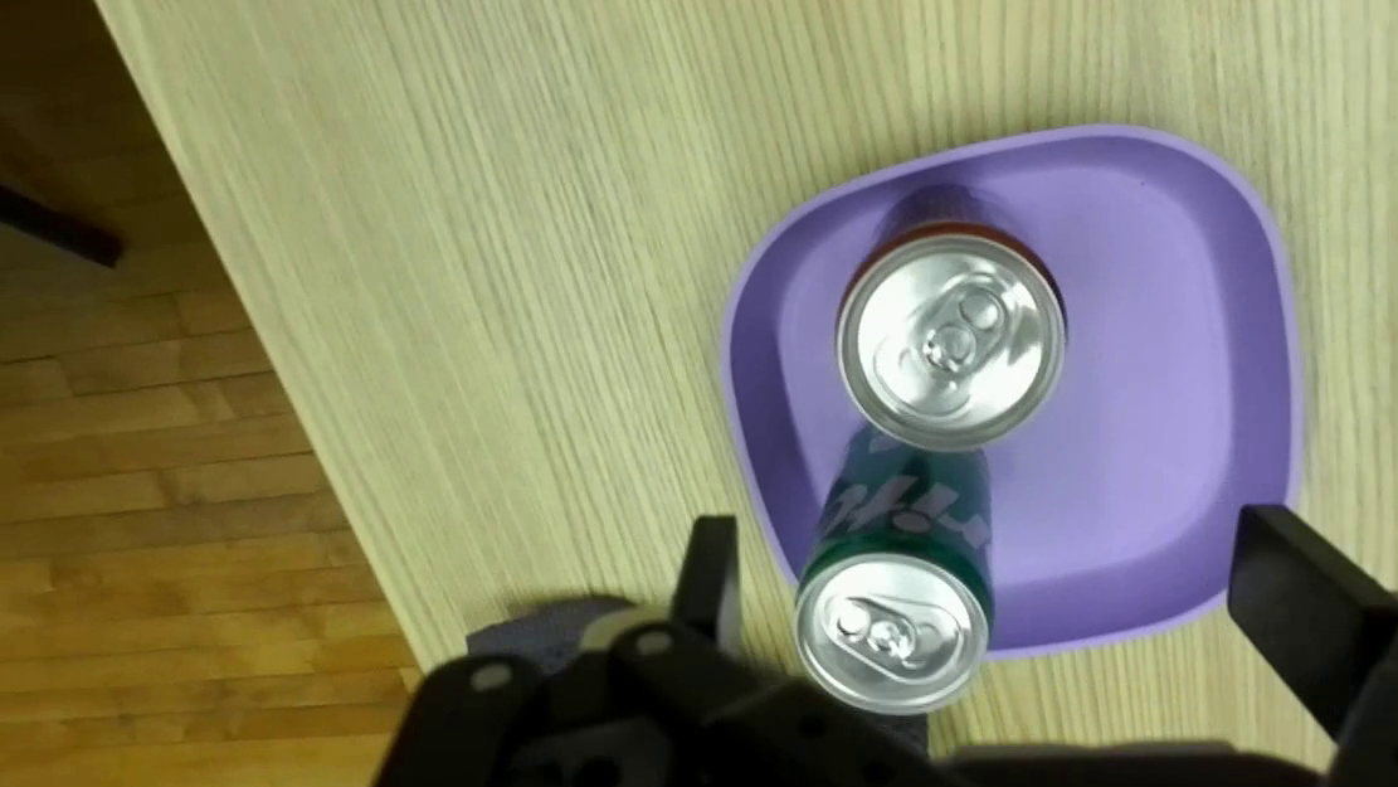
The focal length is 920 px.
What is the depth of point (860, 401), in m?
0.230
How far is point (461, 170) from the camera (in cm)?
32.9
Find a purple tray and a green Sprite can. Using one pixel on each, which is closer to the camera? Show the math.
Purple tray: at (1160, 442), depth ≈ 33.2 cm
Green Sprite can: at (891, 606), depth ≈ 24.7 cm
Depths: 24.7 < 33.2
Closer: green Sprite can
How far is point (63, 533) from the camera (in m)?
1.387
